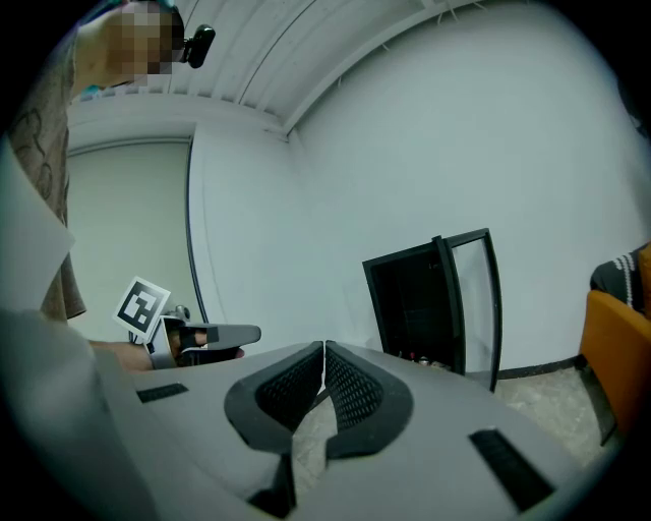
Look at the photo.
Query: Where in the image do you see the fridge, and how far from the camera (in metres)?
Result: [419, 300], 0.844m
Query: Judging from the image, how far is the spot at pixel [286, 298] from the spot at pixel [442, 258]?
Result: 0.989m.
Query: What depth does the camera see the spot at pixel [277, 271] at?
Result: 1.104m.
